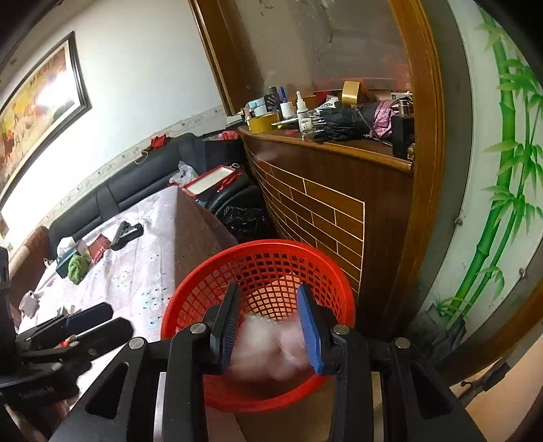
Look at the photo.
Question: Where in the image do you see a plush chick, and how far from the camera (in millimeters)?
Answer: No plush chick in view, so I can't say.

Question: Tell me the distance from the camera to the spot at (293, 130). No need to be exact.
Answer: Approx. 522 millimeters

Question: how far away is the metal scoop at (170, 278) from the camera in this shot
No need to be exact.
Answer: I don't see a metal scoop.

Question: What's the camera's distance to the spot at (219, 123)? No need to be exact.
Answer: Approx. 1560 millimeters

Question: please estimate depth for the basket at (258, 269)
No need to be exact.
Answer: Approx. 288 millimeters

